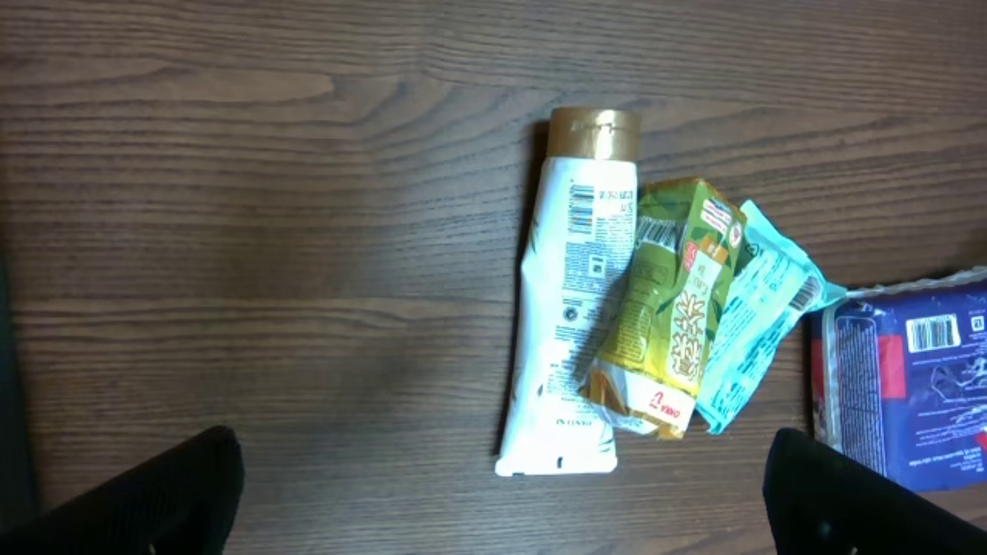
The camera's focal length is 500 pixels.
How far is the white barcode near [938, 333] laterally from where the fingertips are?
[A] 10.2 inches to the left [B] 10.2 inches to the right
[B]
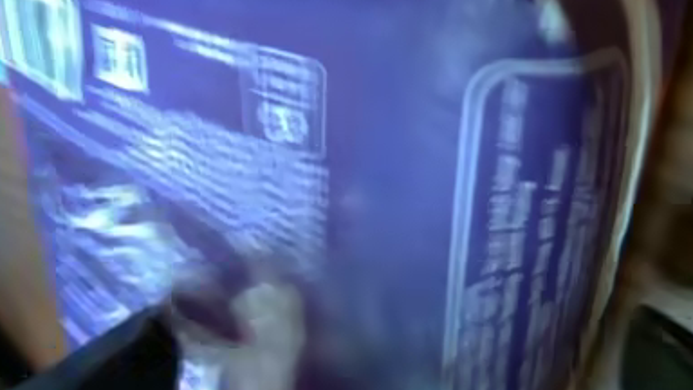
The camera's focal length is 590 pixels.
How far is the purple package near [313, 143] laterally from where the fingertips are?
0.4 inches to the left.
